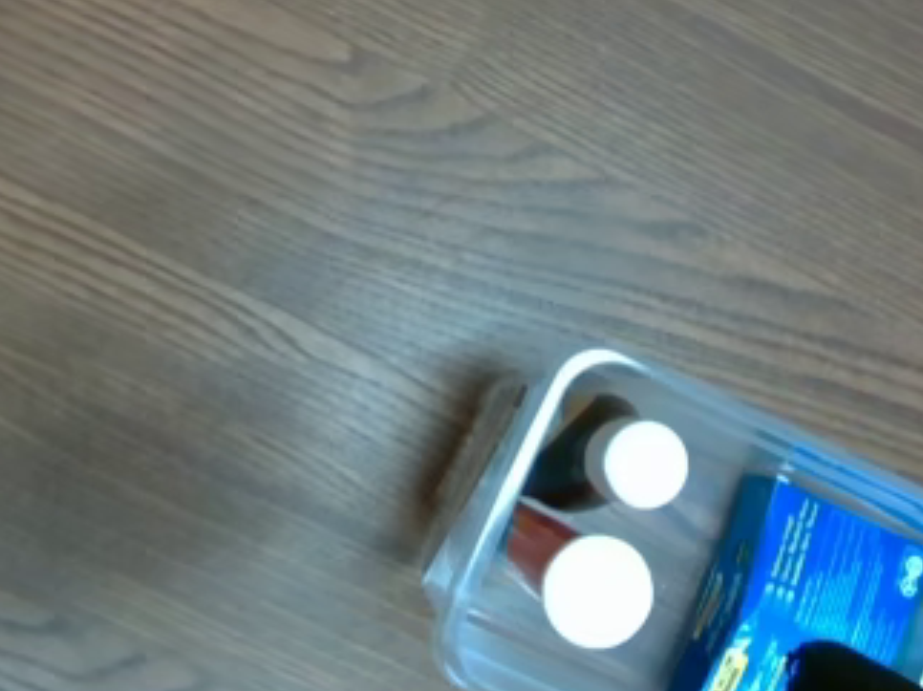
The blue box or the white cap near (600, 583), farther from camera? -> the blue box
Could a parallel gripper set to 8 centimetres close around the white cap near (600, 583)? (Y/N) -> Y
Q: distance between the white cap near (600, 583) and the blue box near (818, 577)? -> 17.7 centimetres
